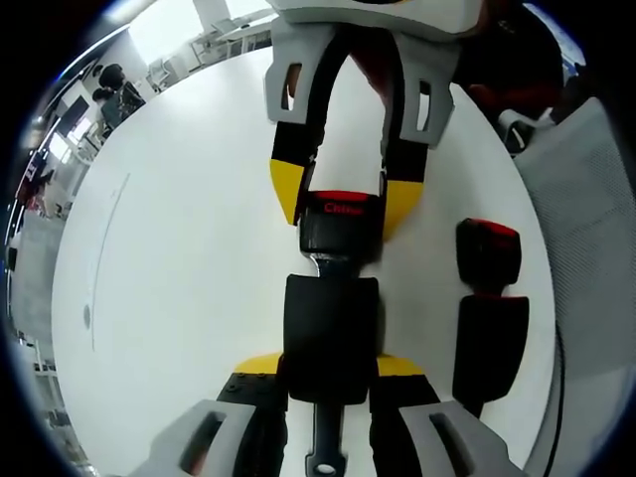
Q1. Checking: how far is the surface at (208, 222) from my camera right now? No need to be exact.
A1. Depth: 16 centimetres.

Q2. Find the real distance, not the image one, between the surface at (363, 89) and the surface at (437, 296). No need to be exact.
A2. Looks like 25 centimetres.

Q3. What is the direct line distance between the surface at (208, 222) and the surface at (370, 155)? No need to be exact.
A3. Looks like 15 centimetres.

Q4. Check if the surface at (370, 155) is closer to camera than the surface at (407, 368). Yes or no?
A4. no

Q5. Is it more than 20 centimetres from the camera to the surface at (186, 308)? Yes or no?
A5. no

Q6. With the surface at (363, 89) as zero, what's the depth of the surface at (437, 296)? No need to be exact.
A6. Looks like -8 centimetres.

